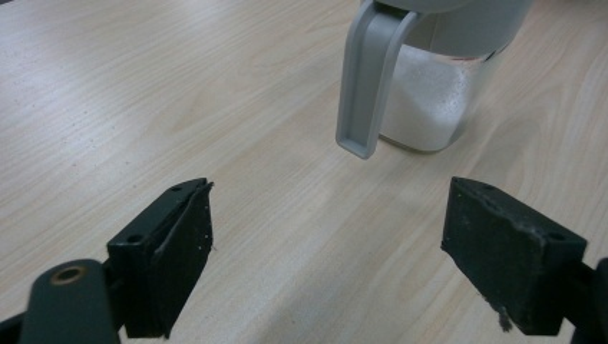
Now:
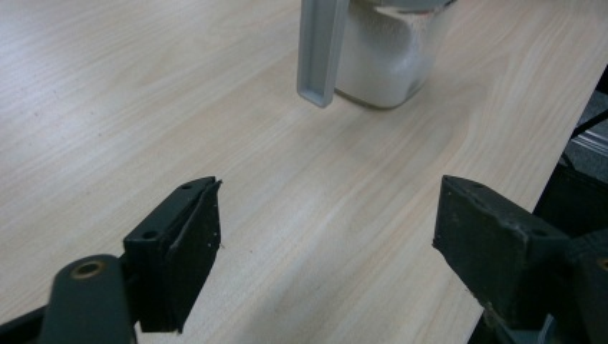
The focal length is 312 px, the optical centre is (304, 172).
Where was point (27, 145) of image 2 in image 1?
[66, 199]
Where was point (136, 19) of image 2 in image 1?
[169, 61]
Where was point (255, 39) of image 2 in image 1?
[287, 77]
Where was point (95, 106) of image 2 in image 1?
[130, 155]
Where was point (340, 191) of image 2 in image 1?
[386, 249]
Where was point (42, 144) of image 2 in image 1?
[79, 197]
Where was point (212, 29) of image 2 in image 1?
[244, 68]
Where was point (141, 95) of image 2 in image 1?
[174, 142]
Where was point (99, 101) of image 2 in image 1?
[134, 149]
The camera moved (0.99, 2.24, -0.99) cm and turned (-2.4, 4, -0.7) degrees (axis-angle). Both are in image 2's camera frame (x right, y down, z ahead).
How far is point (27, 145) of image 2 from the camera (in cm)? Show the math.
In image 1: (66, 199)
Lens distortion: small
Without the rotation = (66, 199) rotated by (2.4, -4, 0.7) degrees = (30, 184)
Disparity in y = 184 - 145 = 39 px
Pixels from centre = 184 - 172 = 12 px
Depth = (focal length × move down - pixels from centre × move ahead) / disparity = (312 × 2.24 - 12 × (-0.99)) / 39 = (698.88 - (-11.88)) / 39 = 710.76 / 39 = 18.2 cm
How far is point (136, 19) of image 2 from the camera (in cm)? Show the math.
In image 1: (169, 61)
Lens distortion: small
Without the rotation = (169, 61) rotated by (2.4, -4, 0.7) degrees = (141, 40)
Disparity in y = 40 - 19 = 21 px
Pixels from centre = 40 - 172 = -132 px
Depth = (focal length × move down - pixels from centre × move ahead) / disparity = (312 × 2.24 - (-132) × (-0.99)) / 21 = (698.88 - 130.68) / 21 = 568.2 / 21 = 27.1 cm
